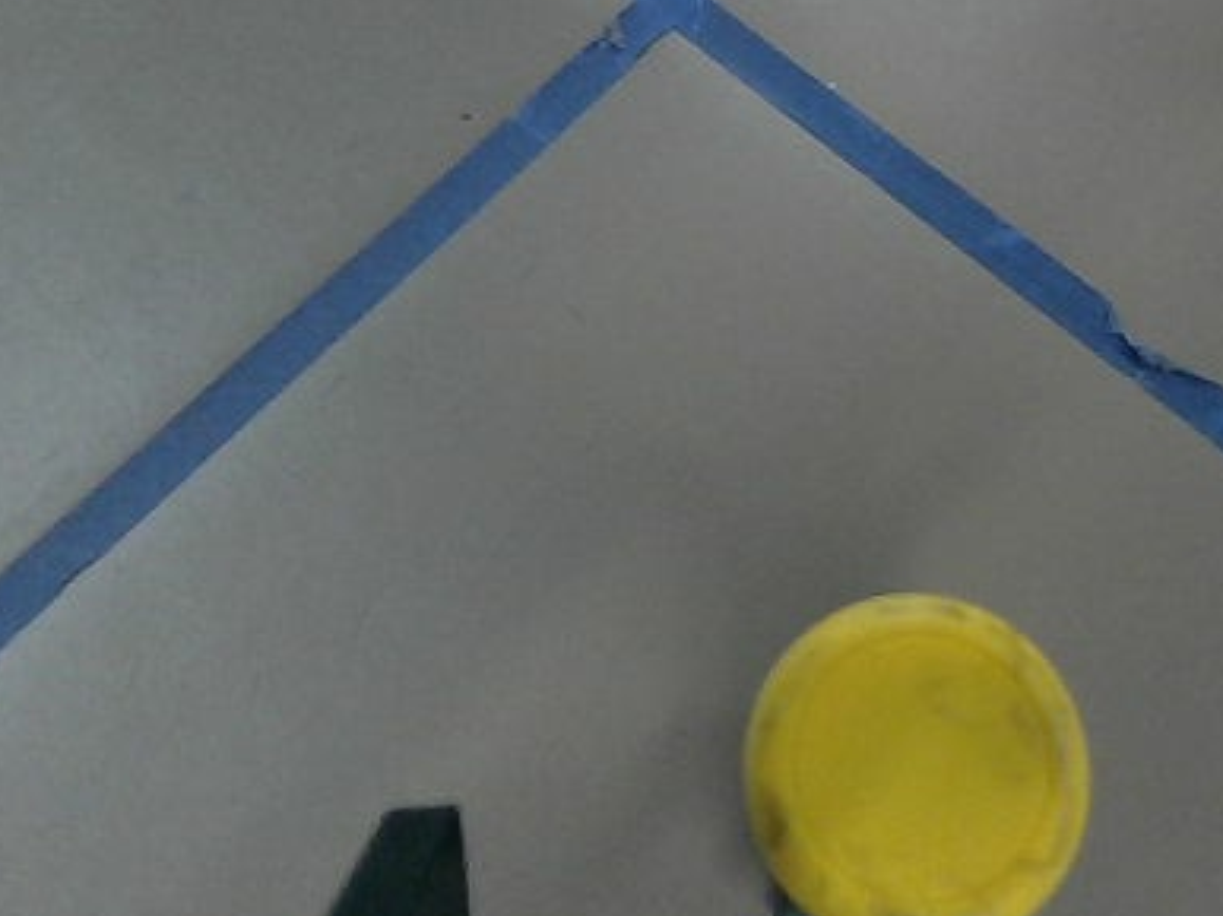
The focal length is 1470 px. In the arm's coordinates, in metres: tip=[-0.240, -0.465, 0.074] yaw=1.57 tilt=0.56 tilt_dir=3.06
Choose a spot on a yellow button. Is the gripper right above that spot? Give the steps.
Yellow button: pixel (920, 771)
Where the gripper would land: (884, 864)
Gap right in the picture ~ 0.006 m
Gap up in the picture ~ 0.011 m
Picture right, in the arm's axes = (cos(yaw), sin(yaw)) = (cos(1.57), sin(1.57)) = (0.001, 1.000)
Picture up, in the arm's axes = (-sin(yaw), cos(yaw)) = (-1.000, 0.001)
Move = gap right * picture right + gap up * picture up = 0.006 * (0.001, 1.000) + 0.011 * (-1.000, 0.001) = (-0.011, 0.006) m
Target = tip + move = (-0.240, -0.465) + (-0.011, 0.006) = (-0.251, -0.459) m
Distance to move = sqrt((-0.011)**2 + 0.006**2) = 0.013 m
Lined up (within 0.02 m)? 0.013 < 0.02, so yes
